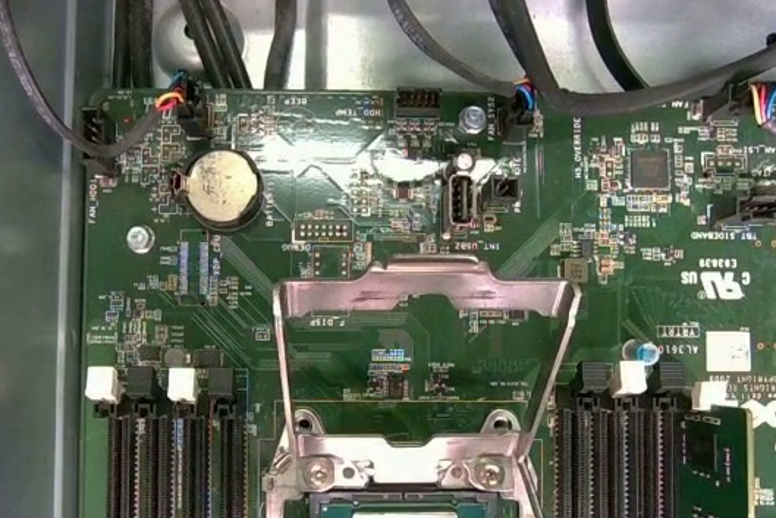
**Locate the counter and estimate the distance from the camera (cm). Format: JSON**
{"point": null, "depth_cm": null}

**distance from camera to the coin battery? Report lengths in cm. Format: JSON**
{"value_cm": 16.0}

